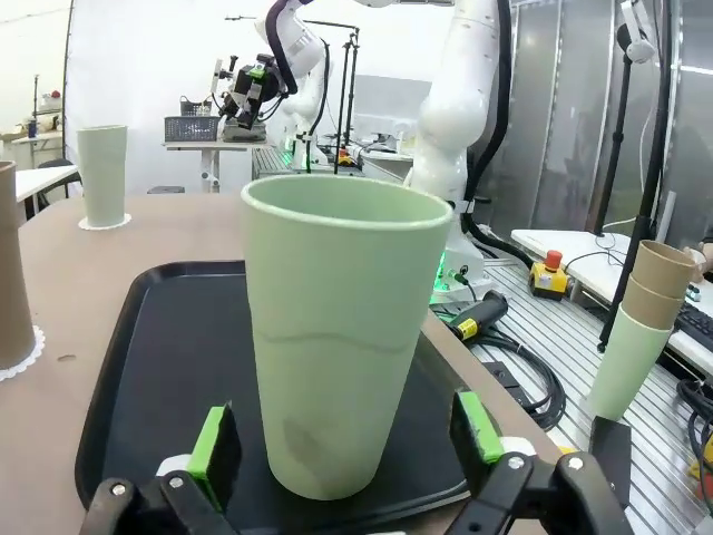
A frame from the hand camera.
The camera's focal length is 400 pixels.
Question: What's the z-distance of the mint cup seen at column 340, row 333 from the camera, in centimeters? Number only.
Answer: 14.7

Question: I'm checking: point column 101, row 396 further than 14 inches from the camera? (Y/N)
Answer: N

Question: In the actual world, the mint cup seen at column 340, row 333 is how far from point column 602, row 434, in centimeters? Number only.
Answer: 47.0

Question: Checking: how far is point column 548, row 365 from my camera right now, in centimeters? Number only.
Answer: 58.3

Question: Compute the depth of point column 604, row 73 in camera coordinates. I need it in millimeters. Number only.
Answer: 2061

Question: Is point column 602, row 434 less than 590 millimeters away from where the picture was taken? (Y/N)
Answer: Y

